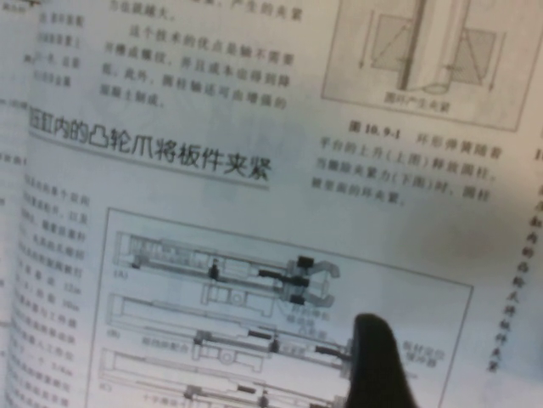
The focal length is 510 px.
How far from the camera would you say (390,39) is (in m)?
0.12

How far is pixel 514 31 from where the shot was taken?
0.12 m

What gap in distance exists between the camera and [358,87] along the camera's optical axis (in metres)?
0.13

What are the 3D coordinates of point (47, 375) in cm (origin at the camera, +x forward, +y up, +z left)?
(16.3, -5.0, 7.0)

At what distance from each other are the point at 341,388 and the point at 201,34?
10.0 centimetres

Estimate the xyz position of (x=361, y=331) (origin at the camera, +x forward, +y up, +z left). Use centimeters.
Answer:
(10.6, -2.4, -1.9)

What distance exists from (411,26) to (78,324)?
0.409 feet

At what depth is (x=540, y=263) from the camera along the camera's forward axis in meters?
0.12

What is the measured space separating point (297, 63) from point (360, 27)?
0.02 m

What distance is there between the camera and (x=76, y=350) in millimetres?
158

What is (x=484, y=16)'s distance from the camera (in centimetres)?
12.0

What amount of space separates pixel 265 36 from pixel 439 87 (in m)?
0.04

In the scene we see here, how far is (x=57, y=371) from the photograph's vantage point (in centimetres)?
16.2

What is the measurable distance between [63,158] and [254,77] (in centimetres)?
6.2

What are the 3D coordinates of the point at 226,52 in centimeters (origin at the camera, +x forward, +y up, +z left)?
(13.4, 4.2, 1.1)

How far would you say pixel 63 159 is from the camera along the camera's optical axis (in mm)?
151

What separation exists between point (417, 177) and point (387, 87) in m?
0.02

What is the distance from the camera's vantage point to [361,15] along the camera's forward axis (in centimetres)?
12.5
